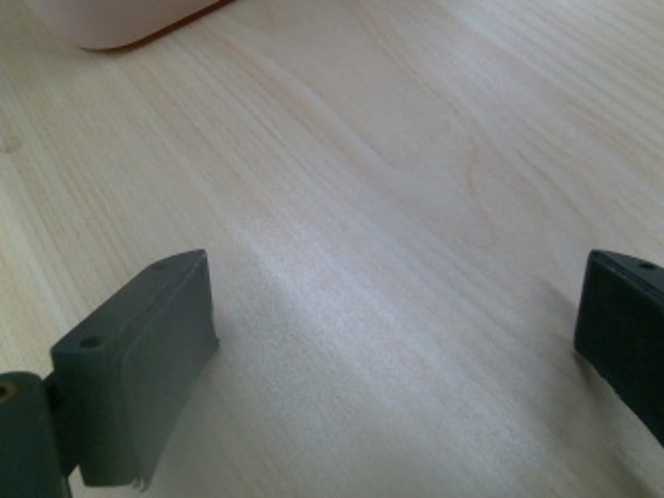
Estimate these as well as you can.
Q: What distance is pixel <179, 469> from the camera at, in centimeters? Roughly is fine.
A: About 9 cm.
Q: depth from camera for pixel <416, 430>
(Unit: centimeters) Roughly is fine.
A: About 9 cm.
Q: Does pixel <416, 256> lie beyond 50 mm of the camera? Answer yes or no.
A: Yes.
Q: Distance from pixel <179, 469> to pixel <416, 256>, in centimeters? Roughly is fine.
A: About 7 cm.
